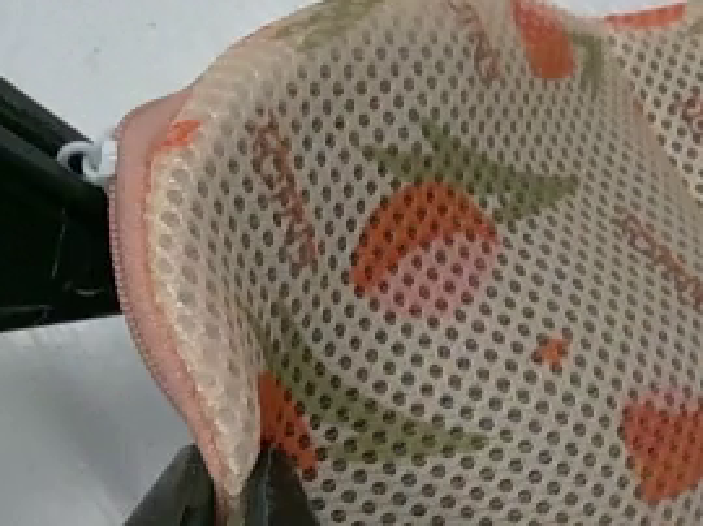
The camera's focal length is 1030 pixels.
Question: Find the real distance, not the image one, between the spot at 701,11 and the spot at 350,503. A rough figure will do.
Answer: around 0.15 metres

Question: how far is the spot at 225,141 from the spot at 363,459 in real life
A rough figure will do.
Answer: around 0.05 metres

Question: Compute the depth of the spot at 701,11 in camera coordinates. A rough figure will do.
Answer: around 0.24 metres

Question: Out of the spot at 613,428 and the spot at 24,193, which is closer in?
Answer: the spot at 24,193

Question: What's the range from the camera to the spot at 363,459? A rough figure will do.
Answer: around 0.15 metres

Question: What depth does the camera see the spot at 350,503 at? A rough figure will do.
Answer: around 0.15 metres

Question: Please estimate how far the spot at 613,428 lies from the spot at 24,193. A rough figure will do.
Answer: around 0.10 metres

